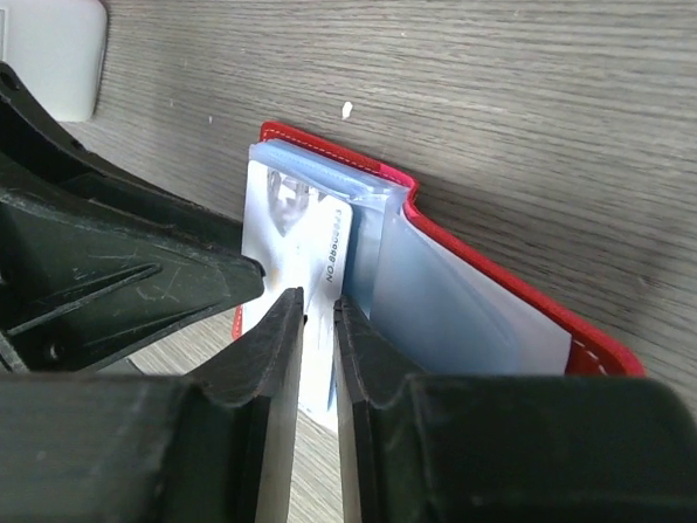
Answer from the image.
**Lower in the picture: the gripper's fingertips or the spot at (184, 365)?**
the spot at (184, 365)

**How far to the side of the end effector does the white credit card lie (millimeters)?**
6 mm to the left

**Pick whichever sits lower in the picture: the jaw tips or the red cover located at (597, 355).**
the red cover located at (597, 355)

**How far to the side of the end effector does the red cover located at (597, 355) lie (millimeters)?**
61 mm to the right

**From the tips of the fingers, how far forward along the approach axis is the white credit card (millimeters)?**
23 mm

